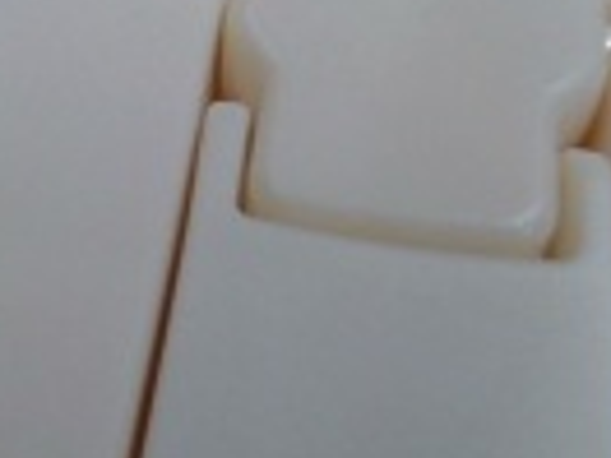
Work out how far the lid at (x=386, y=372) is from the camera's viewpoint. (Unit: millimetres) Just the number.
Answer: 49
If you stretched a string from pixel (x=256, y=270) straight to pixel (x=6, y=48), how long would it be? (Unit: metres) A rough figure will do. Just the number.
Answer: 0.02
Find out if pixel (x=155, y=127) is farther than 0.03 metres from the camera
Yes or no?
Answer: Yes
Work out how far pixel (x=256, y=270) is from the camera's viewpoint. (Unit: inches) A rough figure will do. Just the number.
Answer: 2
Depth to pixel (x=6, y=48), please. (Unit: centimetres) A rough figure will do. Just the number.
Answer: 6
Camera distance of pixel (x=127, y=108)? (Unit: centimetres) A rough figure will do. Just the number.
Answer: 6
